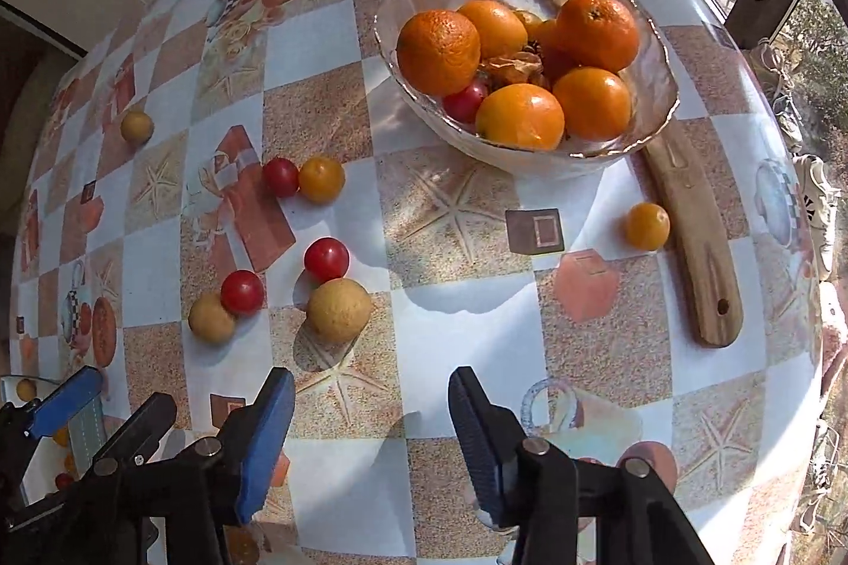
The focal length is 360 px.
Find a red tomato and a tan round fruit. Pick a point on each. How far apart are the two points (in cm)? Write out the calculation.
Red tomato: pixel (326, 258), depth ≈ 15.2 cm
Tan round fruit: pixel (339, 310), depth ≈ 14.2 cm
Difference across the image ≈ 2.2 cm
Depth difference = 15.2 - 14.2 = 1.0 cm
Distance = √(difference across the image² + depth difference²) = √(2.2² + 1.0²) = 2.4 cm
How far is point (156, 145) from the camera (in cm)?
22.2
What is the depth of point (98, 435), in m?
0.203
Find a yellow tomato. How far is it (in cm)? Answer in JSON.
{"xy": [647, 226], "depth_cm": 11.5}
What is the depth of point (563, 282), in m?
0.137
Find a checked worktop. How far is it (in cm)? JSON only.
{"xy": [456, 479], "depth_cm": 14.0}
